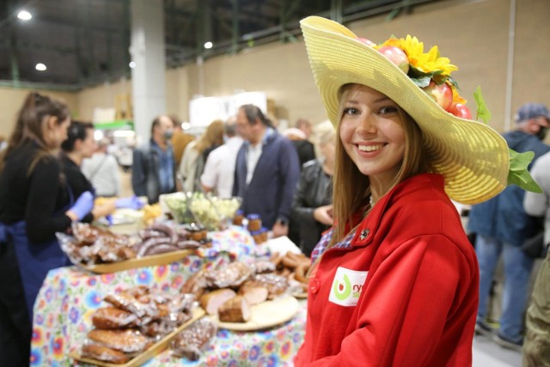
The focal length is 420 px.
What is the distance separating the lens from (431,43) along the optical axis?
5.79 m

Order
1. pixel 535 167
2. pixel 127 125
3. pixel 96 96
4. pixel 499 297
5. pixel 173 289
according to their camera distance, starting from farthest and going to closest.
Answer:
1. pixel 96 96
2. pixel 127 125
3. pixel 499 297
4. pixel 535 167
5. pixel 173 289

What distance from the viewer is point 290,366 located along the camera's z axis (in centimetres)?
177

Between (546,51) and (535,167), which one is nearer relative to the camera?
(535,167)

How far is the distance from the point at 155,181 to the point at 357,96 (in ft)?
13.0

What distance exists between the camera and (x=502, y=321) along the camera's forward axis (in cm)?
343

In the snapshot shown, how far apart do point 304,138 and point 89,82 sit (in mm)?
14187

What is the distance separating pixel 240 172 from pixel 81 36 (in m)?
14.0

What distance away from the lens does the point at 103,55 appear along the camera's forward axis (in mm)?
15648

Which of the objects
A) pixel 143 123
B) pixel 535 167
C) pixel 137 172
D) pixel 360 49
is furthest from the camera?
pixel 143 123

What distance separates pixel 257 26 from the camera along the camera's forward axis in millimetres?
9766

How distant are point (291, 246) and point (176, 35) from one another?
34.3 feet

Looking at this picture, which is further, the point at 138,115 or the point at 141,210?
the point at 138,115

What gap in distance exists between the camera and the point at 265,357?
1722 mm

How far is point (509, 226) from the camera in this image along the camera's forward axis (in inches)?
131

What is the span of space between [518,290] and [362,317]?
317cm

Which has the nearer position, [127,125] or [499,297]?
[499,297]

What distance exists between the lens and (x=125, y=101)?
1214 centimetres

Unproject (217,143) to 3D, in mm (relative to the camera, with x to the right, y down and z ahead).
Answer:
(-649, -459, 4758)

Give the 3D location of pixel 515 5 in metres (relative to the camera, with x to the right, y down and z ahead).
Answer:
(2.94, -2.18, 5.13)

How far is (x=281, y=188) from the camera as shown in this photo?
3.54 m

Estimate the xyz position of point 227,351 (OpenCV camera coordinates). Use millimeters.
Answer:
(-182, 639, 1597)

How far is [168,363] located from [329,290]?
82cm
